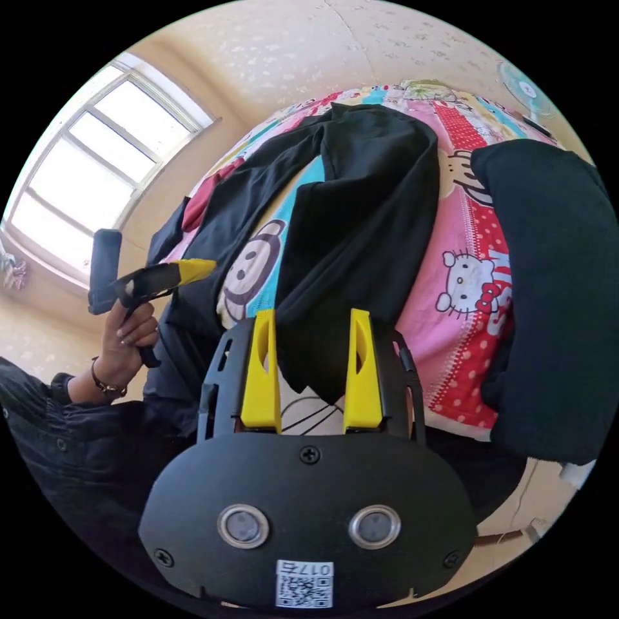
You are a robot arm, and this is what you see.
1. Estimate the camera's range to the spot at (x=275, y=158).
16.7 inches
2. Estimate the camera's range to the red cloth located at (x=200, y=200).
20.2 inches
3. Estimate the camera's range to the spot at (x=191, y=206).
21.2 inches
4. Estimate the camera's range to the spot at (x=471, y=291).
5.9 inches
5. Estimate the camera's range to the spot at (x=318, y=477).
1.5 inches
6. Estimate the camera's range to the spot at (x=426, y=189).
7.9 inches
